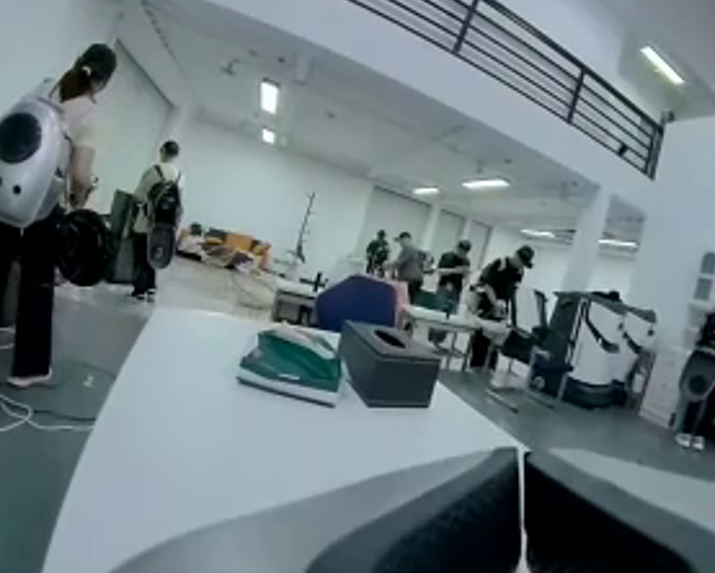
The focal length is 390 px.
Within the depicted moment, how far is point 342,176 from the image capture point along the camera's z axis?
20.896 feet

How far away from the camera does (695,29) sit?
10.001 feet

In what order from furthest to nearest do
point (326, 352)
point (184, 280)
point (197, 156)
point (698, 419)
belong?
point (197, 156), point (184, 280), point (698, 419), point (326, 352)

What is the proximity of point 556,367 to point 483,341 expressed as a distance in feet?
2.673

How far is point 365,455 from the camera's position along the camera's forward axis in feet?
1.649

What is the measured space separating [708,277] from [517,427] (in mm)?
2582

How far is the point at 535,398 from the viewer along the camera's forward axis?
3.134 m

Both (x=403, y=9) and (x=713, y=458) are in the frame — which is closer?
(x=713, y=458)

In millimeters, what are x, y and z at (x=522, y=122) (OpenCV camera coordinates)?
(1500, -1613, 3316)

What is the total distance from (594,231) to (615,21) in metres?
2.830

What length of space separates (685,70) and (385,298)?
506.0 centimetres

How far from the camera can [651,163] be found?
3.659 metres

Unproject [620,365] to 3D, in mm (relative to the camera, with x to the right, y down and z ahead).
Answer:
(2513, 848, 3185)

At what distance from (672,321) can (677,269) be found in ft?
1.904

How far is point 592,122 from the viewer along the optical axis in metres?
3.387

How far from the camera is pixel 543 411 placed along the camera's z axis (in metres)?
2.860

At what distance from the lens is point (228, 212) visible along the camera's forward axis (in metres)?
6.364

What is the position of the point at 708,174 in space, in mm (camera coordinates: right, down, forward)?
(3653, -1237, 2881)

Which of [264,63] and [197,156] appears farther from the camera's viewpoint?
[197,156]

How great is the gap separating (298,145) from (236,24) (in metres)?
3.304

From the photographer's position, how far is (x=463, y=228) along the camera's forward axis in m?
5.400

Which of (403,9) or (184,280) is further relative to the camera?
(184,280)

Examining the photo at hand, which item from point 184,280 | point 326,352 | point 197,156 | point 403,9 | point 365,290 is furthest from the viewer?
point 197,156
